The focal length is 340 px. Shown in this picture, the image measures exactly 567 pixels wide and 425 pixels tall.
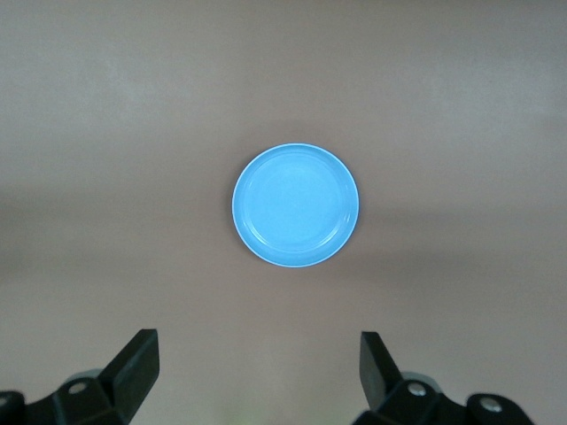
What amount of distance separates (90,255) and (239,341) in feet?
0.95

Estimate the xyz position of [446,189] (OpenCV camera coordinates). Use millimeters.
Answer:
(262, -39, 557)

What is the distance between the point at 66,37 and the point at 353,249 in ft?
1.77

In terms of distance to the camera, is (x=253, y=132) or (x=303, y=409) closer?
(x=253, y=132)

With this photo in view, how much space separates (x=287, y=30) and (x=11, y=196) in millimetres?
500

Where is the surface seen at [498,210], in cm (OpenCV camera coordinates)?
(35.4, -0.6, 56.7)

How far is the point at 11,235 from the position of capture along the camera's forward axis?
1.805 feet

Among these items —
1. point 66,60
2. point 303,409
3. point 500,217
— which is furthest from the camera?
point 303,409

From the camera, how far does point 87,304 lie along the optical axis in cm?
58.0

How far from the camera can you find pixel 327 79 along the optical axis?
516 mm

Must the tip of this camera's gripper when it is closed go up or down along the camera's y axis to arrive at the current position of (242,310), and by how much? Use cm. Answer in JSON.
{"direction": "down", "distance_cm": 10.7}

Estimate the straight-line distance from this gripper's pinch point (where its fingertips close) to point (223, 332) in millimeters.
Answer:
469

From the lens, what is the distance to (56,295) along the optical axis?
0.57 metres

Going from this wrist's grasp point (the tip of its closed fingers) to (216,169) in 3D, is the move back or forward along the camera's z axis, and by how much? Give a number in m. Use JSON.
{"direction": "forward", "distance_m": 0.375}

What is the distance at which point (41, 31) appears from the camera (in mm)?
489

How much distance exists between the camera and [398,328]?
1.983 feet

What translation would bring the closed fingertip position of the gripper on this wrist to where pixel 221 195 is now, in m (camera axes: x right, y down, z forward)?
(-0.091, -0.090, 0.384)

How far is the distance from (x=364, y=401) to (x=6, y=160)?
2.394ft

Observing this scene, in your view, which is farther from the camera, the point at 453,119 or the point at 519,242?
the point at 519,242

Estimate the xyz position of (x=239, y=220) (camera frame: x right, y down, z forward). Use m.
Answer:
(-0.072, 0.011, 0.540)

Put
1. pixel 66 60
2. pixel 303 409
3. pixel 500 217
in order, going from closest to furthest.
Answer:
pixel 66 60 < pixel 500 217 < pixel 303 409

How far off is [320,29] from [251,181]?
9.73 inches

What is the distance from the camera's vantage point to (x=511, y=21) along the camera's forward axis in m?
0.51

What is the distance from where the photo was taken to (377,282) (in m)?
0.59

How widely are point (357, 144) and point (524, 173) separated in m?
0.28

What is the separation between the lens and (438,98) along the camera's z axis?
1.731 ft

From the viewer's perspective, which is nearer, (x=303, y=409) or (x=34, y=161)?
(x=34, y=161)
